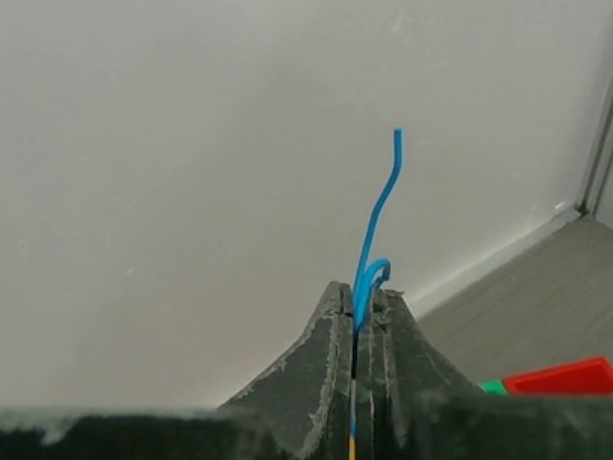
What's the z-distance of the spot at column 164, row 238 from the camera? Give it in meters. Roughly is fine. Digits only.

0.57

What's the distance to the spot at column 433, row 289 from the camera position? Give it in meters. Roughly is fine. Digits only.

0.87

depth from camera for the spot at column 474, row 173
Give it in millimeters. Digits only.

795

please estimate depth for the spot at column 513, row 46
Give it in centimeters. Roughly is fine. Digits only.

71

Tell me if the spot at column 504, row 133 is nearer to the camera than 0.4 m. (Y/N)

N

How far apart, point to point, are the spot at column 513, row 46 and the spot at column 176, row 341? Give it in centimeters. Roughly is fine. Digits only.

48

